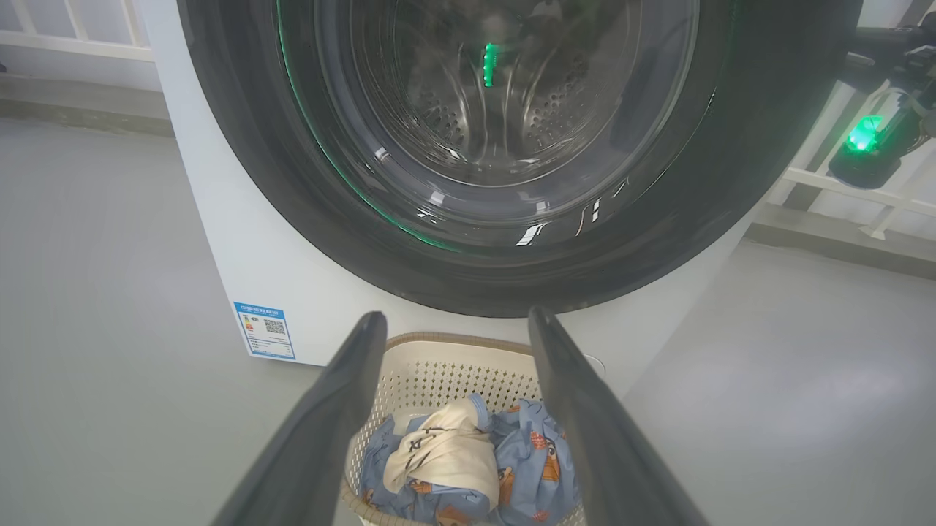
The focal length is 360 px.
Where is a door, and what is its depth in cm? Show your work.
Position in the image: (730, 183)
Endpoints: (238, 158), (790, 158)
Apparent span = 790 − 238 = 552 px
Real span ≈ 44.7 cm
Distance = focal length × real span / apparent span = 360 × 44.7 / 552 = 29.2 cm
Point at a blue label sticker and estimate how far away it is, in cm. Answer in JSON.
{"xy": [265, 329], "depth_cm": 49.3}
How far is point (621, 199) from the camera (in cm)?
32.9
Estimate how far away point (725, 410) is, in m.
0.602
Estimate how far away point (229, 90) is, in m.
0.283
